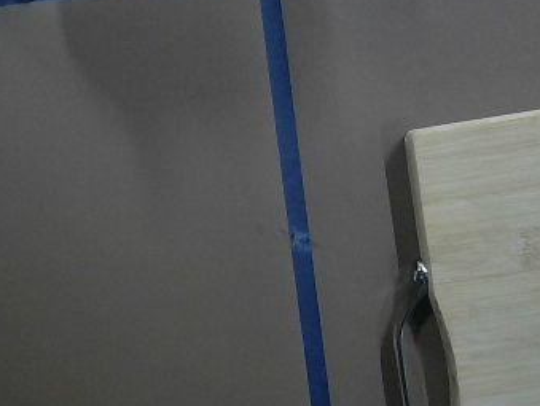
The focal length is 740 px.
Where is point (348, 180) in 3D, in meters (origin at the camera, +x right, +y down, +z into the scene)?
(0.038, -0.011, 0.359)

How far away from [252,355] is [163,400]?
5.2 cm

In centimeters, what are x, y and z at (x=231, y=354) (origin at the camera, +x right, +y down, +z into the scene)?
(-1.9, 7.6, 37.2)

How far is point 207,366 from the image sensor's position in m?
0.37

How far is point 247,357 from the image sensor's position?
372 mm

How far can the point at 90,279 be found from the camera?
37.6 cm

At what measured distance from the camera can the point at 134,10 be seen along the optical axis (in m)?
0.36

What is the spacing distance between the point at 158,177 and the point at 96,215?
37 mm

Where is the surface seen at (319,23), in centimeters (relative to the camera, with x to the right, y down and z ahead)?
(2.3, -8.6, 35.3)

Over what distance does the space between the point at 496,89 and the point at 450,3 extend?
46 mm

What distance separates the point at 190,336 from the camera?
14.71 inches

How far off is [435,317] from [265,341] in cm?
8.5

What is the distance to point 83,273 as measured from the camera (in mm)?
376

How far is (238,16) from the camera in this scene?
0.36 m

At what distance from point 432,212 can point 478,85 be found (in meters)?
0.06

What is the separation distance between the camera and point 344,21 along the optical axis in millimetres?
352

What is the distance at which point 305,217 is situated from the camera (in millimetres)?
363

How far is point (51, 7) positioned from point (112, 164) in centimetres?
8.2
